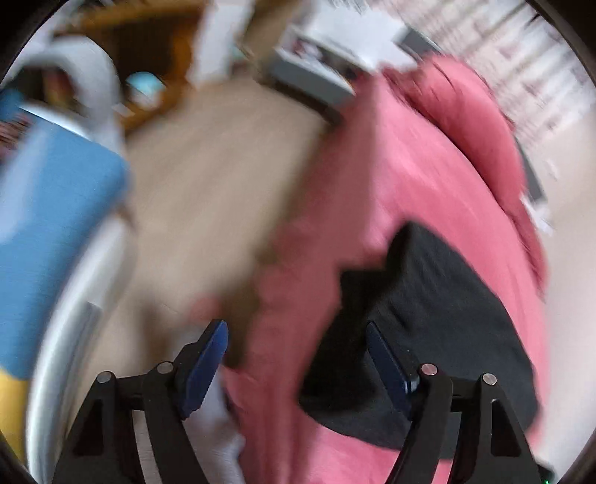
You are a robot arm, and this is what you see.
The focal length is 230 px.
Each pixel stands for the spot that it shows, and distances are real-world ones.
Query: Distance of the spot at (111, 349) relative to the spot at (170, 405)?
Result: About 23.3 in.
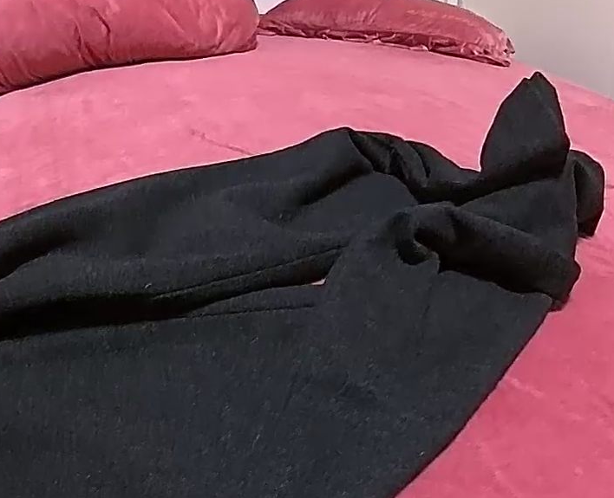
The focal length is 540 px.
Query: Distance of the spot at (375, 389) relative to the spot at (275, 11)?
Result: About 58.3 in.
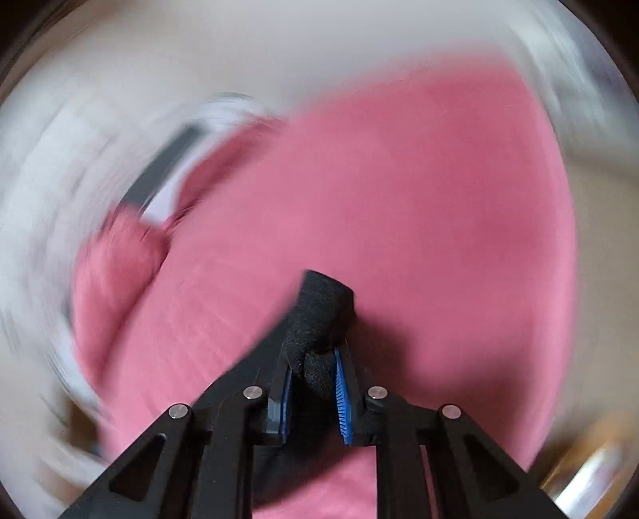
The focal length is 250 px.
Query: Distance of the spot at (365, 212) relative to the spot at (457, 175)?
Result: About 5.4 in.
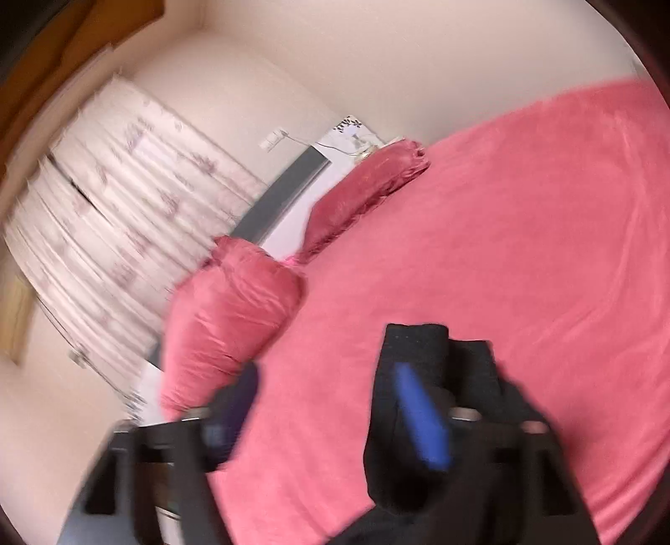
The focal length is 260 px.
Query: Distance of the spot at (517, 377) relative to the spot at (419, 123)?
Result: About 77.1 in.
